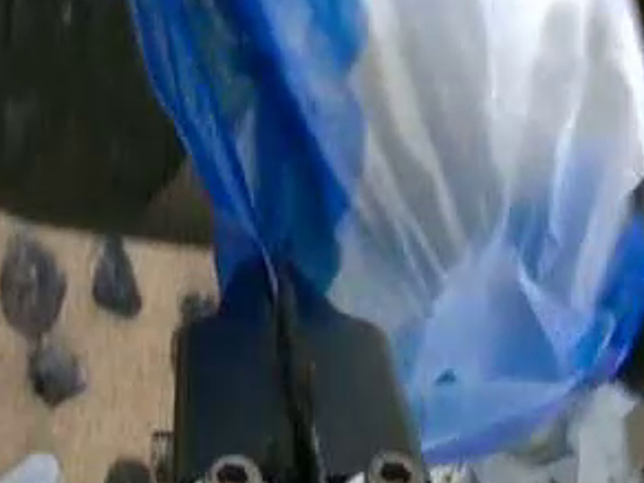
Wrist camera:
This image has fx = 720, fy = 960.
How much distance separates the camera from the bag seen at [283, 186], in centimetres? 12.9 cm
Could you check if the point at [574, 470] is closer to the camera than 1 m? yes
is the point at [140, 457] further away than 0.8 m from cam no
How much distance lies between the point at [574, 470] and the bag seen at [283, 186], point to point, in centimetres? 77.1 cm
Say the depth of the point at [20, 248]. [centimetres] 55.2 cm
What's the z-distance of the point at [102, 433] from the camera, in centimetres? 58.6 cm
